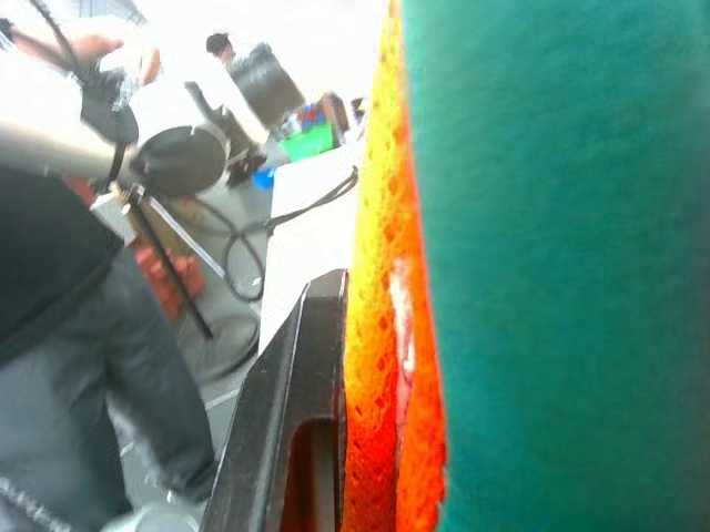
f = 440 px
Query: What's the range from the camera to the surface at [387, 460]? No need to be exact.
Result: 6 centimeters
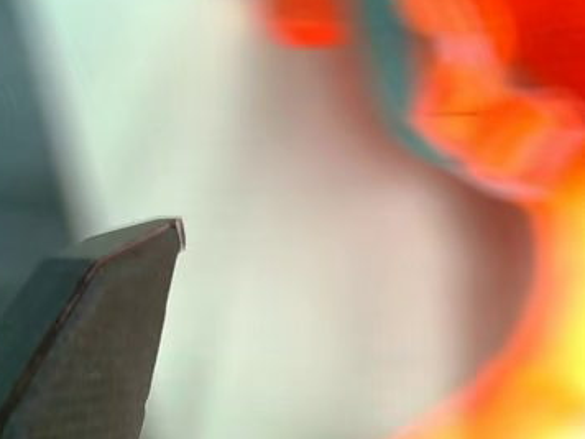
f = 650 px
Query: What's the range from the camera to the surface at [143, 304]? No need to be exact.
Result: 9 centimeters
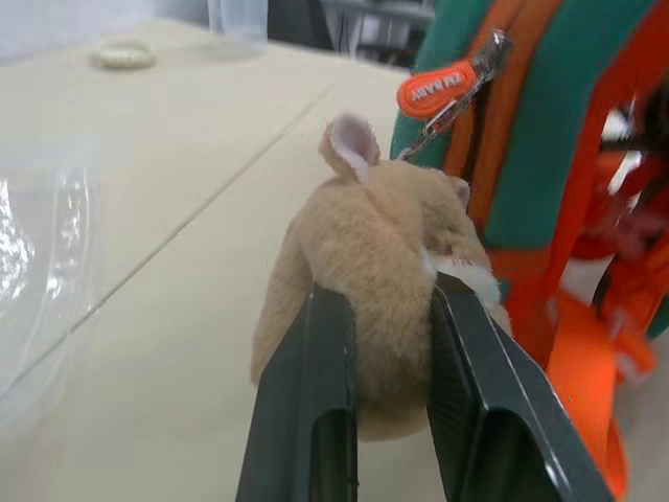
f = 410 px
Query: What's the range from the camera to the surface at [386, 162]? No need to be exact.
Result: 10 centimeters
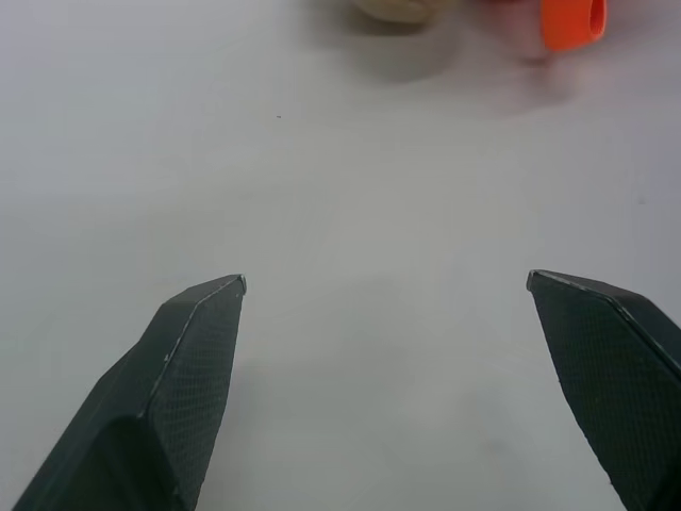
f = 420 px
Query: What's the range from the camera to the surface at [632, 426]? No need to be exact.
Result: 7 centimeters
